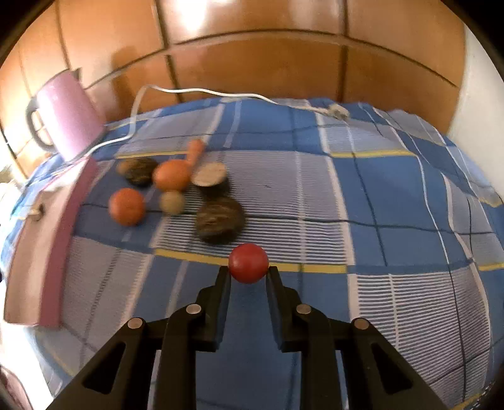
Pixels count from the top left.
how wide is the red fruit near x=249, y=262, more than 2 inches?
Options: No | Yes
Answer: No
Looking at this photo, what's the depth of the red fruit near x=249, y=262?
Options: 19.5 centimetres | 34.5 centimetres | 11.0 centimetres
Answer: 11.0 centimetres
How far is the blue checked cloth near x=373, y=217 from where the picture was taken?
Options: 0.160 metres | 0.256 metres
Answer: 0.160 metres
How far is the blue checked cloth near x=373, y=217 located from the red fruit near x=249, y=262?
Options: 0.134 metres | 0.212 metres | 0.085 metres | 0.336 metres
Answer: 0.134 metres
